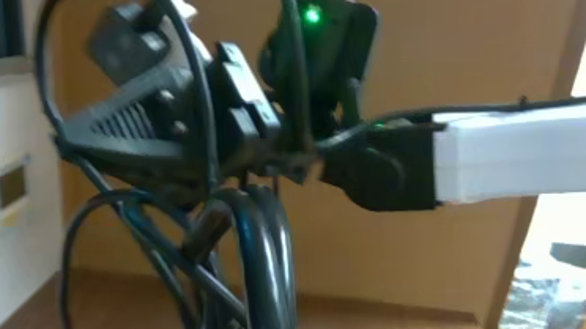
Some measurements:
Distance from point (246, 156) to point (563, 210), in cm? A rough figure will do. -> 270
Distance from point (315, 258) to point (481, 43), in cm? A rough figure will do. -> 47
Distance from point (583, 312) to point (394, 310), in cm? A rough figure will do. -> 185
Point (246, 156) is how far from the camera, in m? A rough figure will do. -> 0.30
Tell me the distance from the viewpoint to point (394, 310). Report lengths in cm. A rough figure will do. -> 94
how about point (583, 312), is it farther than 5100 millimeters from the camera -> no
